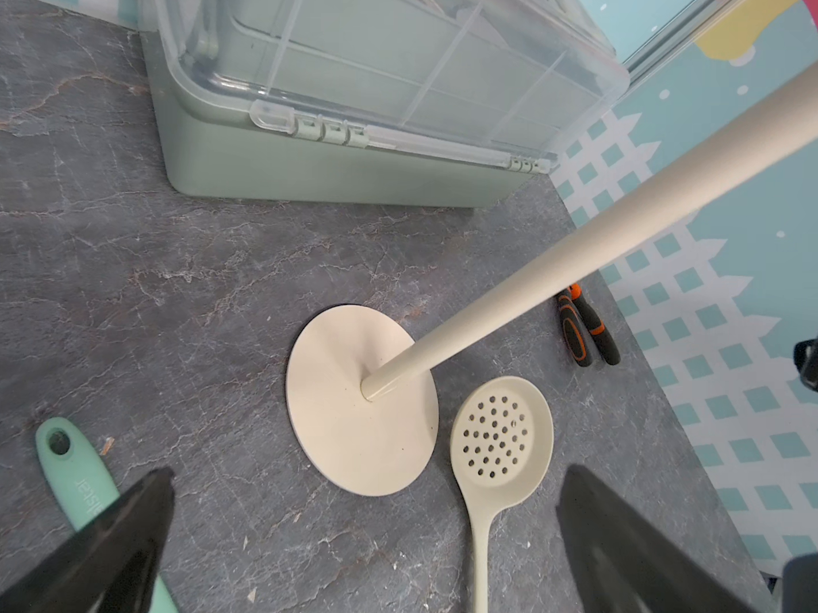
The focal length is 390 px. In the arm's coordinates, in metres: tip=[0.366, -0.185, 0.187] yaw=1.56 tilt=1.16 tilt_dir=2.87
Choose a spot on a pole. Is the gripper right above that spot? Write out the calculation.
Pole: at (746, 149)
Going straight down, the gripper lands at: (209, 535)
Offset right in the picture ≈ 0.082 m
Offset up in the picture ≈ 0.081 m
Picture right, in the arm's axes = (cos(yaw), sin(yaw)) = (cos(1.56), sin(1.56)) = (0.011, 1.000)
Picture up, in the arm's axes = (-sin(yaw), cos(yaw)) = (-1.000, 0.011)
Move = offset right × picture right + offset up × picture up = 0.082 × (0.011, 1.000) + 0.081 × (-1.000, 0.011) = (-0.080, 0.083) m
New position = tip + move = (0.366, -0.185) + (-0.080, 0.083) = (0.286, -0.102) m
Distance to move = √((-0.080)² + 0.083²) = 0.115 m
Lined up (within 0.02 m)? 0.115 ≥ 0.02, so no
